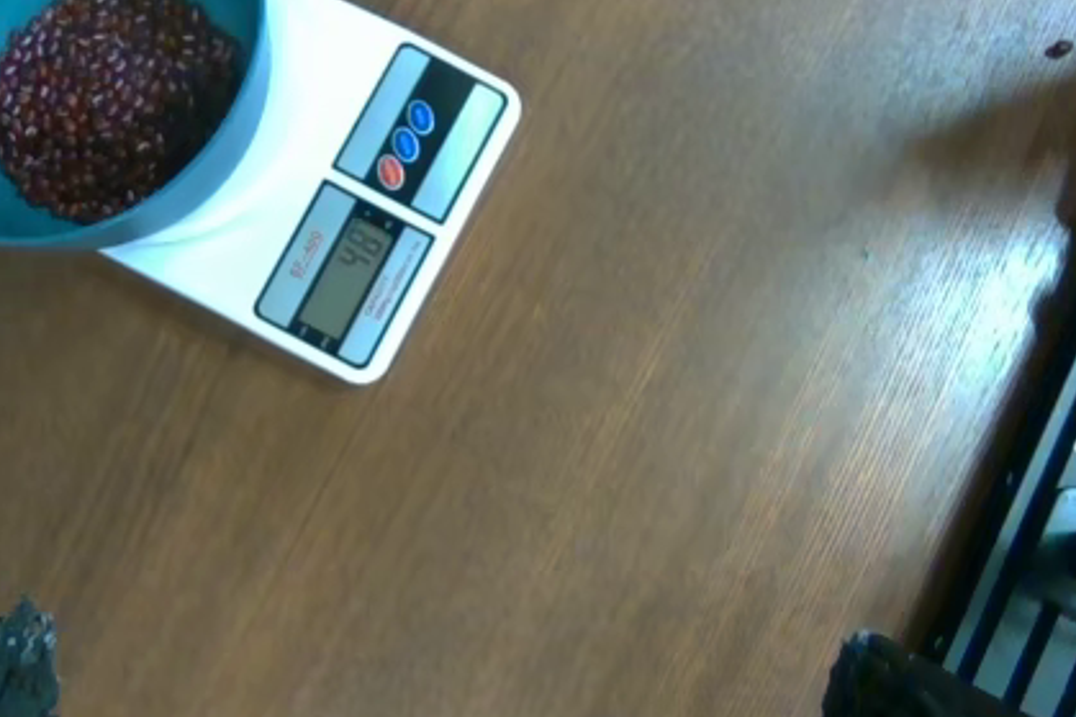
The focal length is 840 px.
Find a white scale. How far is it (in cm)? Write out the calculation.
Pixel: (312, 247)
Endpoints: (239, 324), (397, 26)
Apparent size = sqrt((397 - 239)**2 + (324 - 26)**2) = 337 px
Real size ~ 15.2 cm
Distance = focal length * real size / apparent size = 840 * 15.2 / 337 = 37.9 cm
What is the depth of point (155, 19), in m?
0.359
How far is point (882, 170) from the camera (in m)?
0.383
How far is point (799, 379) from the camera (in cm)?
37.1
